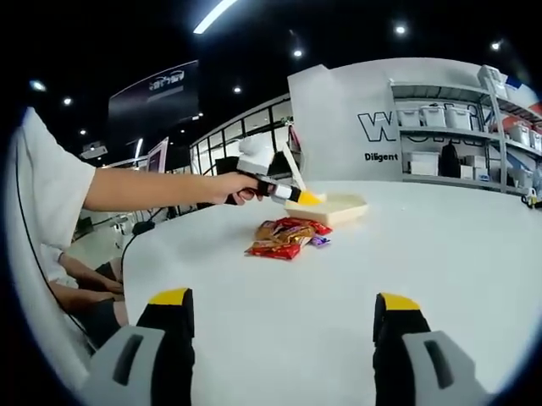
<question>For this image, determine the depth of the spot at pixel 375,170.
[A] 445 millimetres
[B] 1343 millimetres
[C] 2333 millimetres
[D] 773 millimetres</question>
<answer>[C] 2333 millimetres</answer>
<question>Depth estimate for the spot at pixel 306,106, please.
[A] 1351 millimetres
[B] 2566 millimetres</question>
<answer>[B] 2566 millimetres</answer>
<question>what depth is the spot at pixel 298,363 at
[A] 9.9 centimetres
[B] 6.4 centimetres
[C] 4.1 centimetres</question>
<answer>[A] 9.9 centimetres</answer>
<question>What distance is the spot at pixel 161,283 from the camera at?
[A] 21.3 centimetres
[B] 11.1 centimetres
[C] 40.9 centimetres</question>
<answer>[A] 21.3 centimetres</answer>
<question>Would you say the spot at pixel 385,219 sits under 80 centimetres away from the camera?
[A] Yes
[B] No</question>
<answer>[A] Yes</answer>
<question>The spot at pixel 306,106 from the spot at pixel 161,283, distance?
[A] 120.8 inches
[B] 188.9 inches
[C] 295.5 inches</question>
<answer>[A] 120.8 inches</answer>
